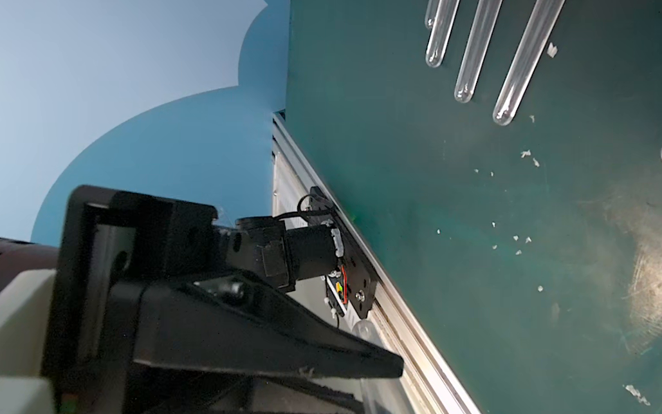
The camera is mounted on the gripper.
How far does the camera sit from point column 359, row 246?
Roughly 52.0 cm
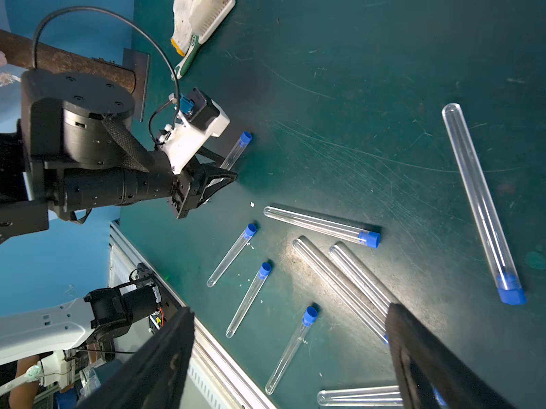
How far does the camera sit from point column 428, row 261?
Roughly 21.9 cm
